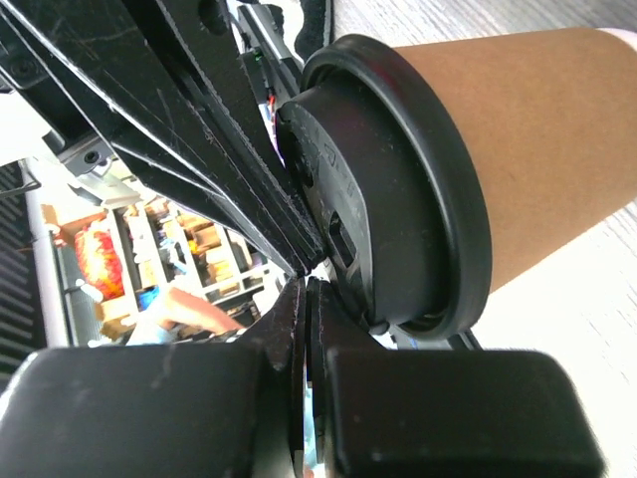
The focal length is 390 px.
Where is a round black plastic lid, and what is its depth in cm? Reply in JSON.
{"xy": [388, 189], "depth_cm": 8.1}
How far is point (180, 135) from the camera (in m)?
0.105
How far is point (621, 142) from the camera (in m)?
0.097
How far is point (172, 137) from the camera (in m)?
0.104
